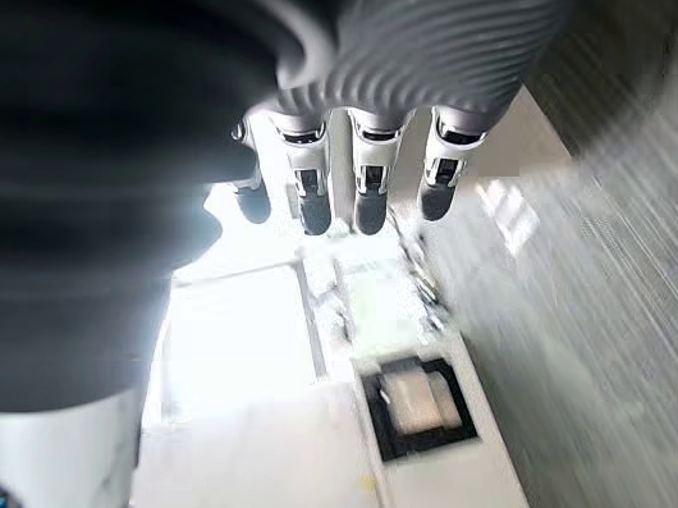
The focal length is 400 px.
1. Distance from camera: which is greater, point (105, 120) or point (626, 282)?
point (626, 282)
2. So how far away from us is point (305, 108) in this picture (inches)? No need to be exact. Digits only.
3
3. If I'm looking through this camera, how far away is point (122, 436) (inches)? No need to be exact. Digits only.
3
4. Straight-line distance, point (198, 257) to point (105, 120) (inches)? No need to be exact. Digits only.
1
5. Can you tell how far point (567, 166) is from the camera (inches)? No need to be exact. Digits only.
49
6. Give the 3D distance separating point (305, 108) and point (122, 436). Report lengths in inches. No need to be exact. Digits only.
3
